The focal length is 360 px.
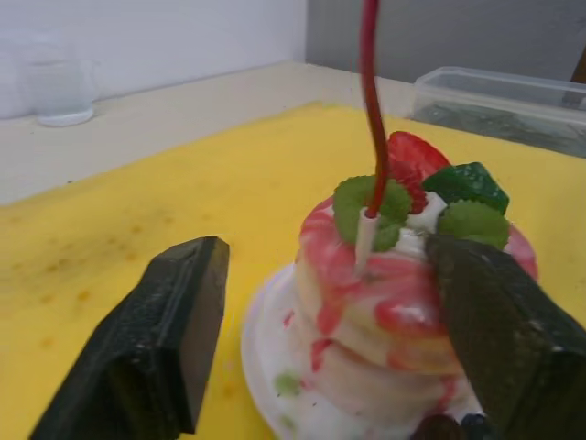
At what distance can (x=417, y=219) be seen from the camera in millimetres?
97

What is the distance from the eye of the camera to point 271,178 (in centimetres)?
30.6

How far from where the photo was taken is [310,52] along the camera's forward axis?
855 millimetres

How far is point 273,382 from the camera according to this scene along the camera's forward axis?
0.423ft

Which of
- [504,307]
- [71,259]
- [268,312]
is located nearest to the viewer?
[504,307]

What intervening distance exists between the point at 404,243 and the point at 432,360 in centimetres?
3.2

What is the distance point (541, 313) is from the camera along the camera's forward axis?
0.197 ft

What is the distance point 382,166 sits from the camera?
83 mm

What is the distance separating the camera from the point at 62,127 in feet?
1.449

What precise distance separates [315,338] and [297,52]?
2.746 ft

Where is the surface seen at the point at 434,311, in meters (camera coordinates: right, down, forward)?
(0.035, 0.023, 0.088)

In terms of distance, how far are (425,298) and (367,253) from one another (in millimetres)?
18

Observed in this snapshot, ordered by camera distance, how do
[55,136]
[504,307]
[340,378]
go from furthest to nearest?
[55,136] > [340,378] > [504,307]

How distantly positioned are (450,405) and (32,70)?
0.546 m

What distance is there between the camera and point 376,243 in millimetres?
93

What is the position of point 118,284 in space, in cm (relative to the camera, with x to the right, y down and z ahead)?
(-9.6, 3.7, 19.9)

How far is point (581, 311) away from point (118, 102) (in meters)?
0.577

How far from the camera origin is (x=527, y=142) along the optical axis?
15.34 inches

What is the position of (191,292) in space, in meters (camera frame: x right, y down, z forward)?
(-0.018, 0.013, 0.065)

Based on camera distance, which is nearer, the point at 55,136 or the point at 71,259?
the point at 71,259

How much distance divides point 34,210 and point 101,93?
0.335 m

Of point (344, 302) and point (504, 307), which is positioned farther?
point (344, 302)

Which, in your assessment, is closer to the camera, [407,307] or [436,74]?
[407,307]
